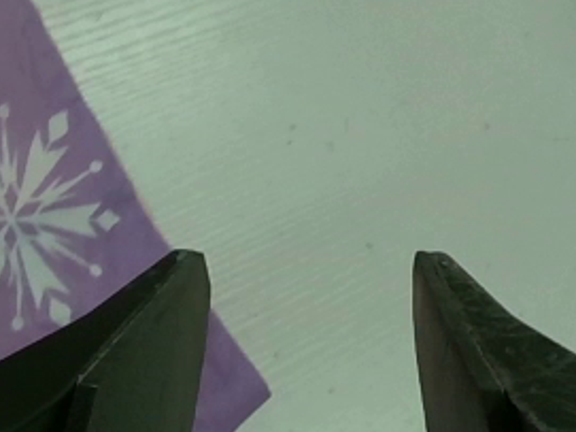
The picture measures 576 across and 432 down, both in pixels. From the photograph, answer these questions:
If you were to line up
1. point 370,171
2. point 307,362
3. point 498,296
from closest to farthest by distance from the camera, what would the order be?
point 307,362 < point 370,171 < point 498,296

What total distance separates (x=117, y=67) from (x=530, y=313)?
215mm

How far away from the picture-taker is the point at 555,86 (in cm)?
40.5

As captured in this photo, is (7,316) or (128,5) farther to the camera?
(128,5)

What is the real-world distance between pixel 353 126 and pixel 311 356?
0.313ft

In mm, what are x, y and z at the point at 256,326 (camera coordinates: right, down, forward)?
(-11, 41, 313)

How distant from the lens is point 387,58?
357 millimetres

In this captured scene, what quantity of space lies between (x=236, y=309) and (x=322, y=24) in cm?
12.3

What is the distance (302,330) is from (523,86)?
0.553 ft

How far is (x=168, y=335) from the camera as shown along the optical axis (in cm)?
12.0

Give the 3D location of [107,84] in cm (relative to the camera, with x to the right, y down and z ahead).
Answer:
(-6.4, -4.7, 29.9)

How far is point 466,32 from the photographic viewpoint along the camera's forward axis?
381mm

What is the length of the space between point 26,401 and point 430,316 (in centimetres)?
6.1

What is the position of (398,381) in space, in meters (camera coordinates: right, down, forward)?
(0.046, 0.068, 0.343)

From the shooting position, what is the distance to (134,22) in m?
0.306

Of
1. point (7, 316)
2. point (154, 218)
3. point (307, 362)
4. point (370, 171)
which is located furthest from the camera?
point (370, 171)

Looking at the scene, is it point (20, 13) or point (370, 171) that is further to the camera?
point (370, 171)

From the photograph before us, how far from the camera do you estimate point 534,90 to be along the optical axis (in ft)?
1.304

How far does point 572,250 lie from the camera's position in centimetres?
39.9

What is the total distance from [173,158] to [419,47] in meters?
0.129

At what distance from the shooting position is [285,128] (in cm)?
33.1

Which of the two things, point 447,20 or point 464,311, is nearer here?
point 464,311

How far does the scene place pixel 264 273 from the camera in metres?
0.317
